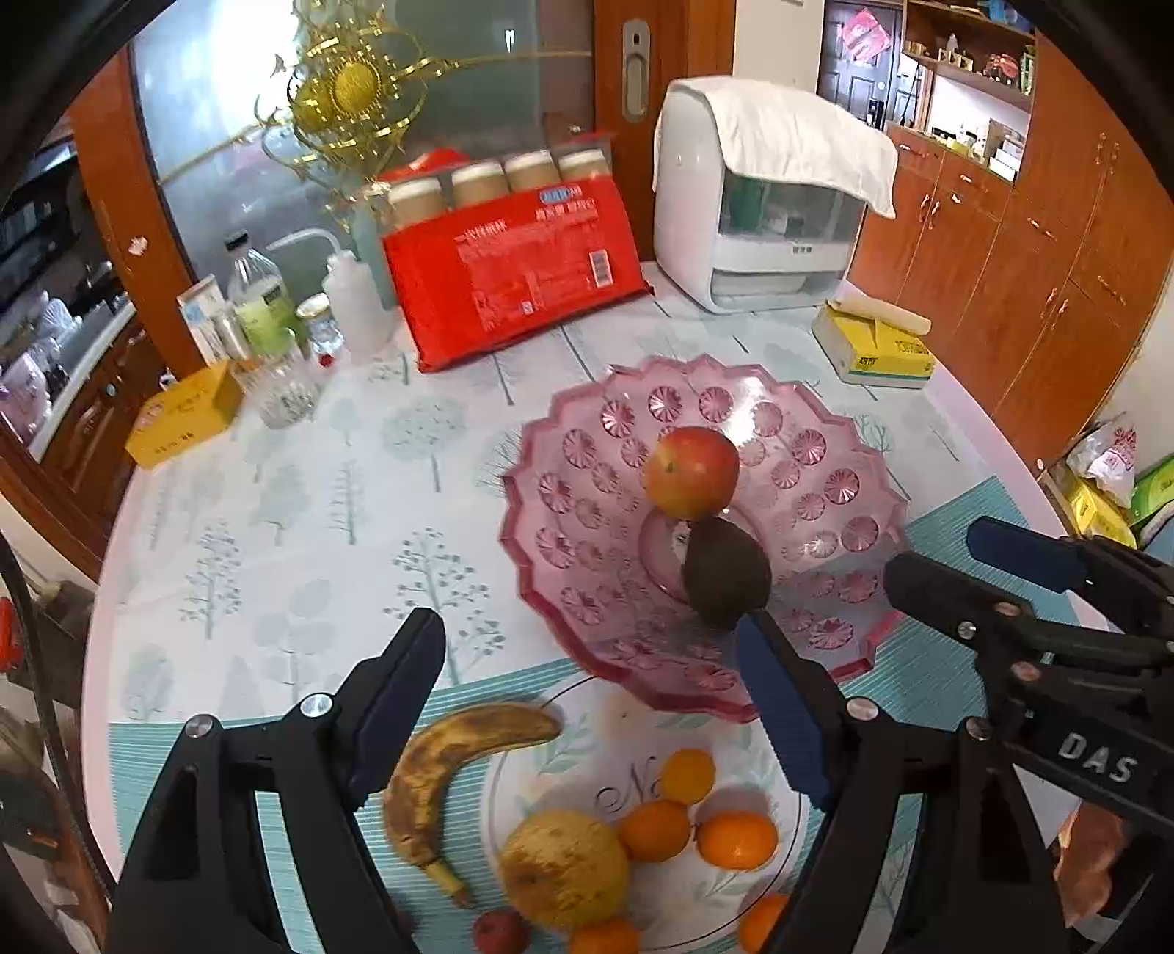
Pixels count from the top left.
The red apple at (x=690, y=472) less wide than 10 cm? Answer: Yes.
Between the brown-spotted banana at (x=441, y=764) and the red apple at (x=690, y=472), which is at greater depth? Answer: It would be the red apple.
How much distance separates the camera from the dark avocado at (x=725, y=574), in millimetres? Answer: The depth is 255 mm.
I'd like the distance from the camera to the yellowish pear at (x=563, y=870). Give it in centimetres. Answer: 15.7 cm from the camera.
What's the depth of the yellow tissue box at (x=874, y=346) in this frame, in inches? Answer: Close to 16.0 in.
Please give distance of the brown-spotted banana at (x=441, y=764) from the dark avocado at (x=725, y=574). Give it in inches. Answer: I get 7.9 in.
